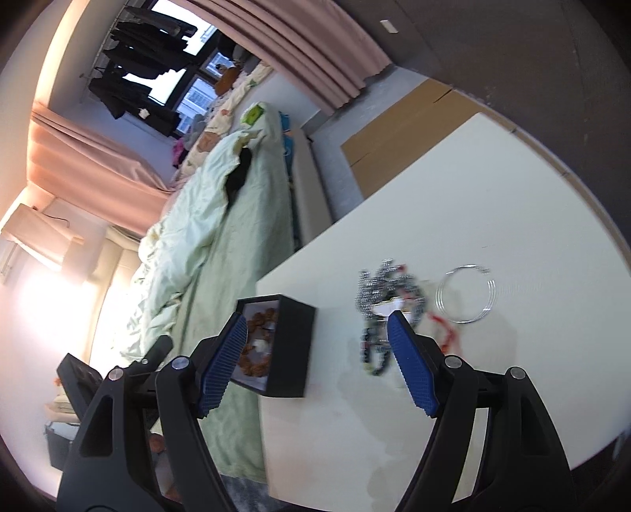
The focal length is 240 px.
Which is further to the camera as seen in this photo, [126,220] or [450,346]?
[126,220]

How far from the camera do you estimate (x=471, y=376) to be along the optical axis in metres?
0.061

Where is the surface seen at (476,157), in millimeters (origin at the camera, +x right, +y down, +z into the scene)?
(178, -105, 211)

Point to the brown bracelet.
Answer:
(256, 347)

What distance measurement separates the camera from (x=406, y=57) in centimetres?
98.0

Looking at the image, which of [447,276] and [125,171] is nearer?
[447,276]

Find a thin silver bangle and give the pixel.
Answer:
(465, 291)

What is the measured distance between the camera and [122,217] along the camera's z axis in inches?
71.66

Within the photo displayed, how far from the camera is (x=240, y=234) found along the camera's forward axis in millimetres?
612

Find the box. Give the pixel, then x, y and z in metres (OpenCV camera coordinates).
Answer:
[291,351], at (-0.028, 0.112, 0.257)

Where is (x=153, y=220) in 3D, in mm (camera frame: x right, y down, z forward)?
(-1574, -306, 1953)

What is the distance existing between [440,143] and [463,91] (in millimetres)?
927

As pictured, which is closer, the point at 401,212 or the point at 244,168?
the point at 401,212

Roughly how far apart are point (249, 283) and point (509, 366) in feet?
1.457

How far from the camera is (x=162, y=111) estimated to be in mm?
1610

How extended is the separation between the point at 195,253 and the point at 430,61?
1.319 metres

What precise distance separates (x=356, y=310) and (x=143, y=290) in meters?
1.361

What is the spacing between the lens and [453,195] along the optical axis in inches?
8.74

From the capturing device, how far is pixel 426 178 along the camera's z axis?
257 mm

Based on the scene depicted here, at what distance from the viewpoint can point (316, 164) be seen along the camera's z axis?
4.713 feet
